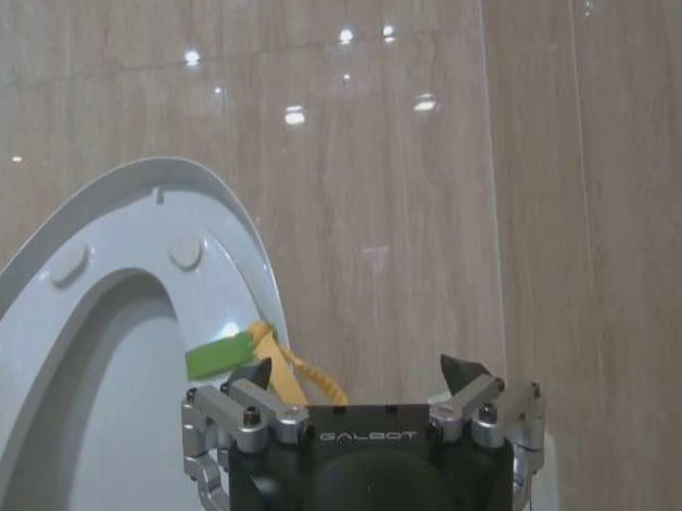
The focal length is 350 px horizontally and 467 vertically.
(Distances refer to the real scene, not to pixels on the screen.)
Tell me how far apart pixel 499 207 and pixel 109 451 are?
611 mm

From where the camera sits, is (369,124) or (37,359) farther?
(369,124)

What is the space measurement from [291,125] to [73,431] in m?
0.47

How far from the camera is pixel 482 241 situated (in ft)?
2.02

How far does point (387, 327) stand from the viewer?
0.63 meters

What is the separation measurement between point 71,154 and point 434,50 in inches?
27.77

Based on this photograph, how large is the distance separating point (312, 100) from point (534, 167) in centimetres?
38.1

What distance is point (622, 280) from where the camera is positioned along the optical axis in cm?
31.9

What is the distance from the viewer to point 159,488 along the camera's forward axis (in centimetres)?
35.0

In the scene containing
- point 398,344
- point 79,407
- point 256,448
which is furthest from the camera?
point 398,344

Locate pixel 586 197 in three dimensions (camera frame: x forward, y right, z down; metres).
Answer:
(0.366, 0.262, -0.046)

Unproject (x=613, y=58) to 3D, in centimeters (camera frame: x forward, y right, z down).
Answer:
(32.1, 25.4, -13.9)

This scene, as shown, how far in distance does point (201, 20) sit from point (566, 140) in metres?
0.64

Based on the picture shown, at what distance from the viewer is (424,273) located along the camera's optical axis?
62.3cm

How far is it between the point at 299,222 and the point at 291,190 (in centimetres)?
4.7

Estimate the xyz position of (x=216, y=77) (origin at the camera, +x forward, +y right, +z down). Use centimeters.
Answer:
(65.7, -23.3, -25.0)

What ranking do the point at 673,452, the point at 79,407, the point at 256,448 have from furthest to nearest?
the point at 79,407, the point at 673,452, the point at 256,448

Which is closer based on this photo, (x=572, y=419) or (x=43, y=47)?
(x=572, y=419)

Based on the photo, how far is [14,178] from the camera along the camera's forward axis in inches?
26.85

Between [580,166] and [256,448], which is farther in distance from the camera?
[580,166]

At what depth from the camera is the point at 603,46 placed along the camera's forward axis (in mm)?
333

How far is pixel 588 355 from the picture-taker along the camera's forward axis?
373 millimetres

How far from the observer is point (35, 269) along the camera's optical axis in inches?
15.02
